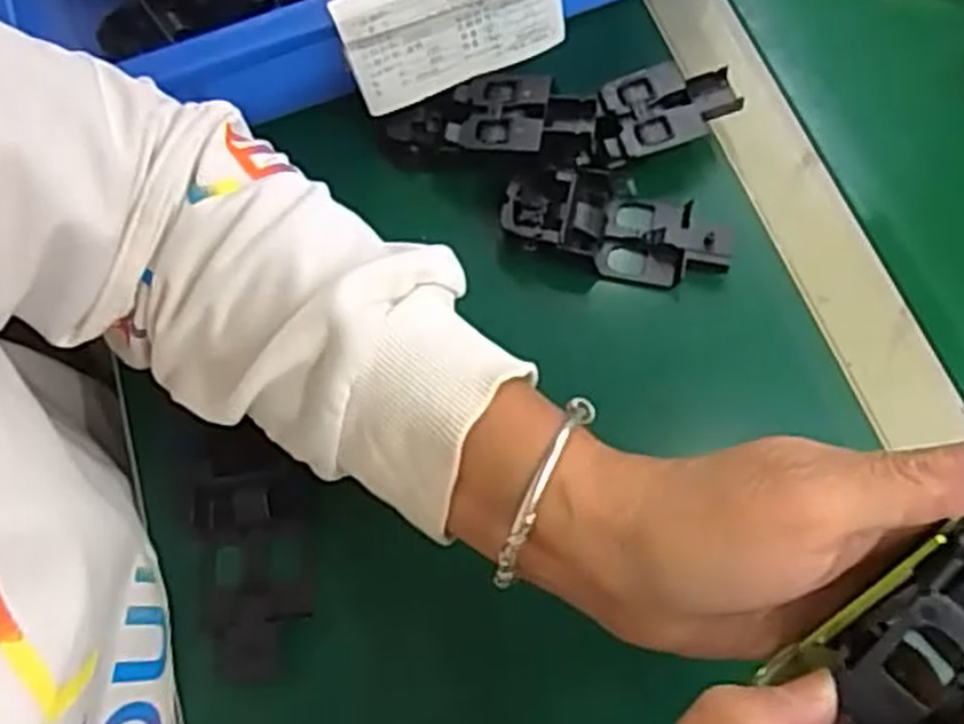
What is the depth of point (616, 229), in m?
0.409
